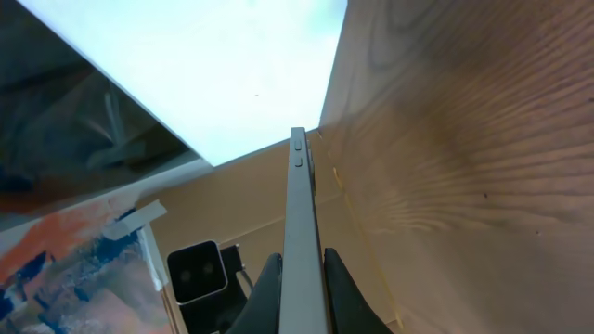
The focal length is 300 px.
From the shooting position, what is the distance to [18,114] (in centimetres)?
93.4

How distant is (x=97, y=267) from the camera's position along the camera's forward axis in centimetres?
86.1

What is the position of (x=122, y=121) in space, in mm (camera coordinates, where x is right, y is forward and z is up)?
(-533, 931, 139)

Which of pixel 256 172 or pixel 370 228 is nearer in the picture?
pixel 370 228

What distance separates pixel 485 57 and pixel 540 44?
0.149 feet

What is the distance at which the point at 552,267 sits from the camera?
0.836 feet

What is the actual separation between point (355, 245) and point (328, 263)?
0.832m

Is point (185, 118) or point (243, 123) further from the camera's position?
point (243, 123)

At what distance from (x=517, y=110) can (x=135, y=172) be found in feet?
3.112

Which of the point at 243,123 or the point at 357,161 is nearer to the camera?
the point at 357,161

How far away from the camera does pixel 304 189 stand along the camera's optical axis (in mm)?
109

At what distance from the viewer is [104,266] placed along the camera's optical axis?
2.829 ft

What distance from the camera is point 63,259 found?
86.3cm

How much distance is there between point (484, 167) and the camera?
0.946 feet

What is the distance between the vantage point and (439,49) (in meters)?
0.287

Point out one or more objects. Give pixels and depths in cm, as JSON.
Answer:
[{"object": "phone", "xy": [303, 242], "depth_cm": 8.5}]

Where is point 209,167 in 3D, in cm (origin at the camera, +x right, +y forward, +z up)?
(-26.2, 93.0, -0.5)

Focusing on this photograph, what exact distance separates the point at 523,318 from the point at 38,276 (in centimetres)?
112.1
